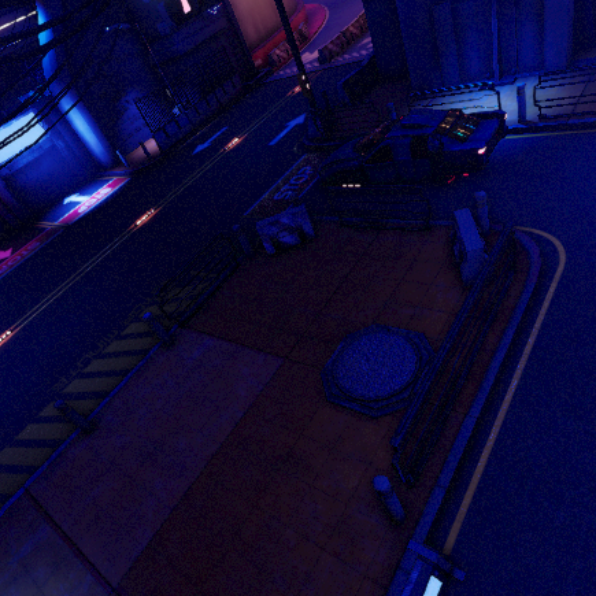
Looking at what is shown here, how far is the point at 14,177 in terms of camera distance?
2558cm

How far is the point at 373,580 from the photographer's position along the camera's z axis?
223 inches

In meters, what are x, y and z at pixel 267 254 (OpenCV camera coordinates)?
(-0.88, -1.25, 12.78)

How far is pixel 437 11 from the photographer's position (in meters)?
15.2

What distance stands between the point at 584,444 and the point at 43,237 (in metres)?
24.3

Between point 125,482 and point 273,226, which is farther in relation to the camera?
point 273,226

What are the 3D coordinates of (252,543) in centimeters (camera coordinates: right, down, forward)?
(-70, 378, 661)

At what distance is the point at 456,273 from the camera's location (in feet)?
30.7

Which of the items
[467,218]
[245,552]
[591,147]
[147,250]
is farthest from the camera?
[147,250]

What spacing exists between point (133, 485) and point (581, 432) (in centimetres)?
769

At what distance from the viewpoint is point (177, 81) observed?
25.5 metres

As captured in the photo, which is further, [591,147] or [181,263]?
[181,263]

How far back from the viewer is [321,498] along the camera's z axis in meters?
6.76

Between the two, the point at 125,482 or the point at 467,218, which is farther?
the point at 467,218

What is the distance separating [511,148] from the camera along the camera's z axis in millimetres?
12551

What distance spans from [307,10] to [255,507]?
49.4 metres

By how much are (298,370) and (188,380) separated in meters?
2.74

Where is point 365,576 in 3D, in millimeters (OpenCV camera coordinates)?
(895, 3721, 5745)

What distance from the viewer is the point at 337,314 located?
9772 millimetres

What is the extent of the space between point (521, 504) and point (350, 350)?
3.86 metres

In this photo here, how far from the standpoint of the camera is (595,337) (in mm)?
7347

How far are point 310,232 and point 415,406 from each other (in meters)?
7.33

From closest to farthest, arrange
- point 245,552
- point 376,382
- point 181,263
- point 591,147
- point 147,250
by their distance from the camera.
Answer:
point 245,552 → point 376,382 → point 591,147 → point 181,263 → point 147,250
